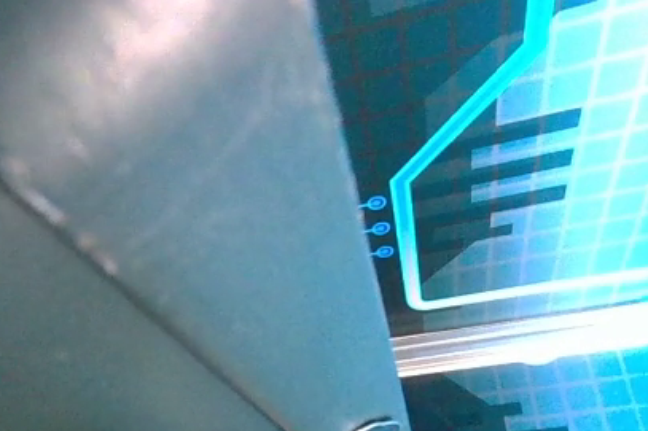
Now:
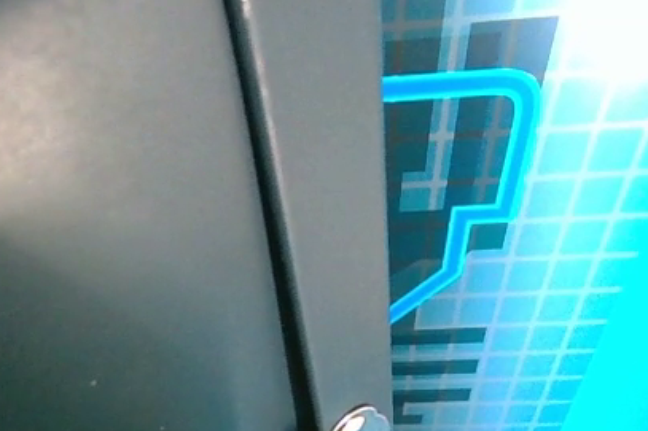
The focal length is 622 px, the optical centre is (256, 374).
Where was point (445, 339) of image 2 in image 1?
[532, 131]
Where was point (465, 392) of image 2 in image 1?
[560, 189]
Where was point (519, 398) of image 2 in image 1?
[625, 185]
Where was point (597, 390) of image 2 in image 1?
out of view
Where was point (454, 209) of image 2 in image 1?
out of view
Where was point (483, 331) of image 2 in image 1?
[577, 113]
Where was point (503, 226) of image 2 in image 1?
out of view
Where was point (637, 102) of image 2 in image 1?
out of view
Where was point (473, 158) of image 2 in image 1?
out of view
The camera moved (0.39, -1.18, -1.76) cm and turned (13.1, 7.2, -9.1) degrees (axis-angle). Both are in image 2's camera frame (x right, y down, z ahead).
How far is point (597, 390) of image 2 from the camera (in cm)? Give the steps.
Match in image 1: out of view, so can't triangulate
Depth ≈ 62.5 cm
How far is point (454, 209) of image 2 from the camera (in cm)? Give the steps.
Match in image 1: out of view, so can't triangulate
Depth ≈ 48.0 cm
